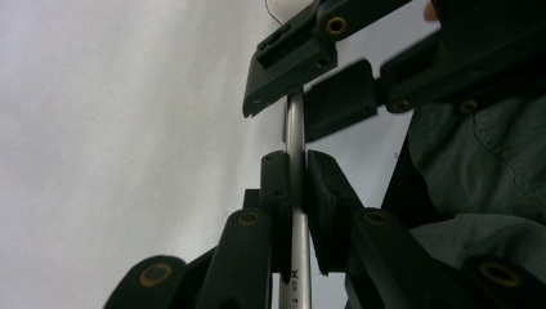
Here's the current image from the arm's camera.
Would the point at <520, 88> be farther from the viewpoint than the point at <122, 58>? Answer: No
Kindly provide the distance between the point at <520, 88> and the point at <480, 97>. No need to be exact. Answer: About 0.01 meters
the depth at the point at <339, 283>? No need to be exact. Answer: About 0.17 meters
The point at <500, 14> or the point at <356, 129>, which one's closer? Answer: The point at <500, 14>
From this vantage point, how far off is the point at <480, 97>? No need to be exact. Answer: About 0.09 meters
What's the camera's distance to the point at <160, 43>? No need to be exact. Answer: About 0.14 meters
